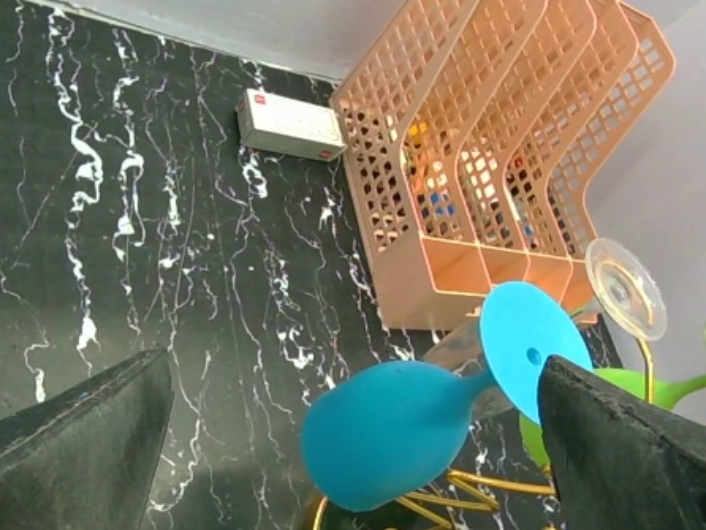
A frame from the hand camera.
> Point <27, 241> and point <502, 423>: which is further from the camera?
Point <502, 423>
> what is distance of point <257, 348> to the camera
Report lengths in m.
0.563 meters
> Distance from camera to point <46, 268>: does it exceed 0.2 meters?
Yes
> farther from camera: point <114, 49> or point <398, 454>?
Point <114, 49>
